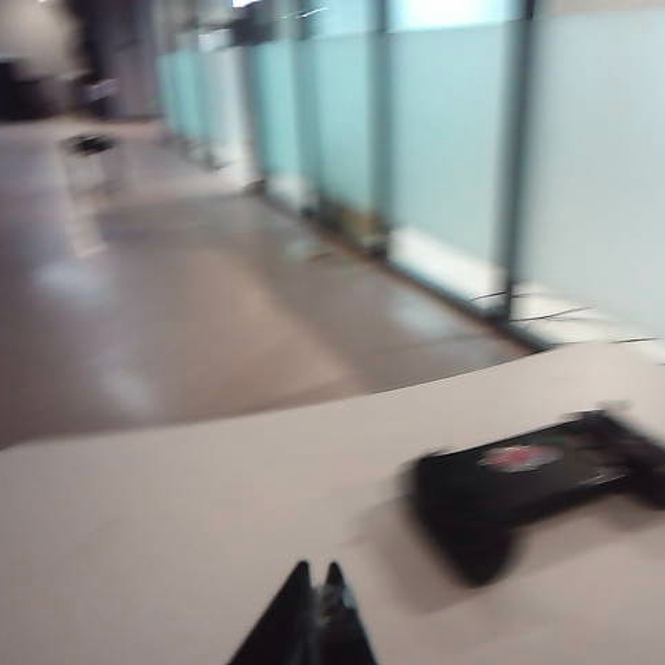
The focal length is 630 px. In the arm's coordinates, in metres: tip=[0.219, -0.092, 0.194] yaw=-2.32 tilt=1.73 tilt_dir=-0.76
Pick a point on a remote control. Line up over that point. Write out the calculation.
Remote control: at (545, 486)
Where the gripper would land: below the picture
Offset right in the picture ≈ 0.125 m
Offset up in the picture ≈ 0.334 m
Picture right, in the arm's axes = (cos(yaw), sin(yaw)) = (cos(-2.32), sin(-2.32)) = (-0.681, -0.732)
Picture up, in the arm's axes = (-sin(yaw), cos(yaw)) = (0.732, -0.681)
Move = offset right × picture right + offset up × picture up = 0.125 × (-0.681, -0.732) + 0.334 × (0.732, -0.681) = (0.159, -0.319) m
Goal = tip + move = (0.219, -0.092) + (0.159, -0.319) = (0.378, -0.411) m
Length of the move = √(0.159² + (-0.319)²) = 0.356 m
Lined up before the move (within 0.02 m)? 0.356 ≥ 0.02, so no
